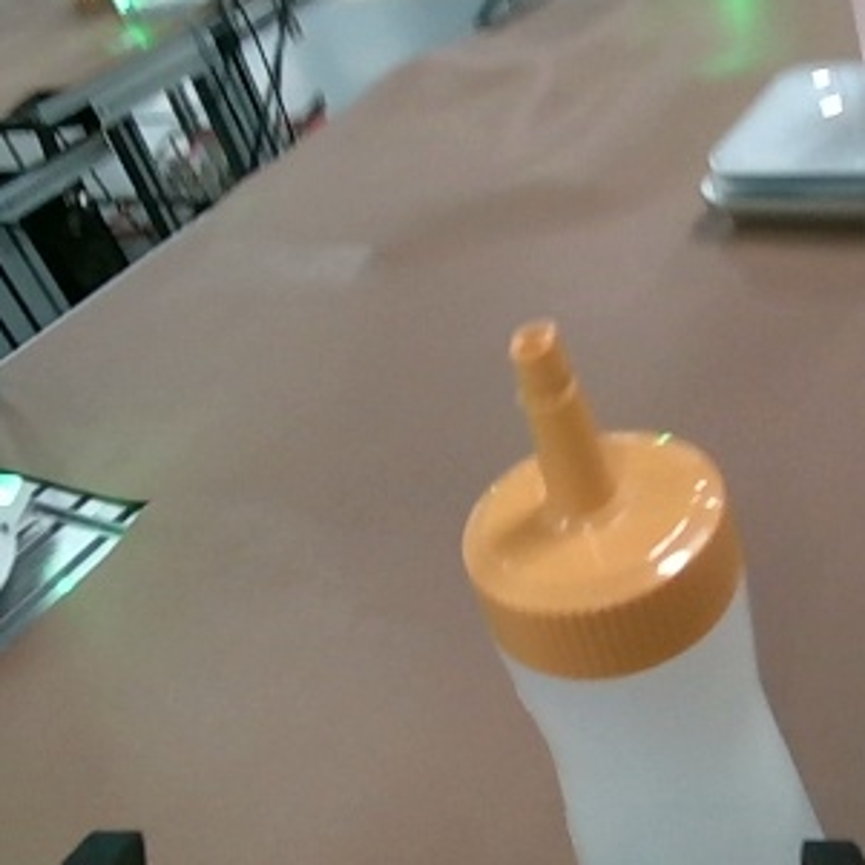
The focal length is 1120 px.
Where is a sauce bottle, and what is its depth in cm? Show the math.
Location: (633, 702)
Edges: (533, 717), (757, 654)
Apparent size = sqrt((757 - 533)**2 + (717 - 654)**2) = 233 px
Physical size ~ 4.8 cm
Distance from the camera = focal length * physical size / apparent size = 1120 * 4.8 / 233 = 23.1 cm
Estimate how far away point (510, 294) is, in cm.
63.7
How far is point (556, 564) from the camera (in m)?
0.206
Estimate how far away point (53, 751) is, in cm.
43.5
